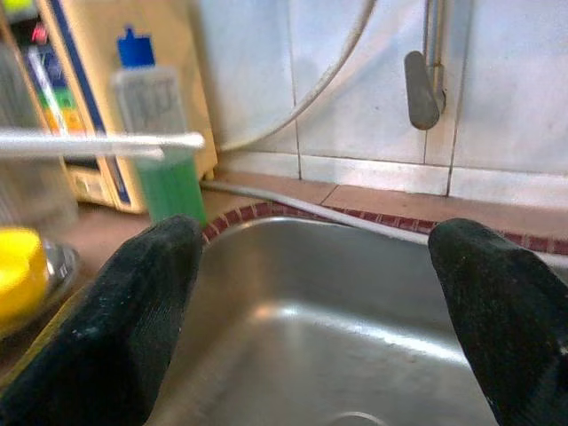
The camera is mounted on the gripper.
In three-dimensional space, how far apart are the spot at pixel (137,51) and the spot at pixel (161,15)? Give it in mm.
98
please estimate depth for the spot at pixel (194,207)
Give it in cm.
38.5
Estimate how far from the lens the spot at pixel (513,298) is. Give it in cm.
6.5
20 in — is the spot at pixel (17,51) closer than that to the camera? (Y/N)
Y
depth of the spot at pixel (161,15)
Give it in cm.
38.6
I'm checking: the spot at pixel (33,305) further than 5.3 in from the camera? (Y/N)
Y
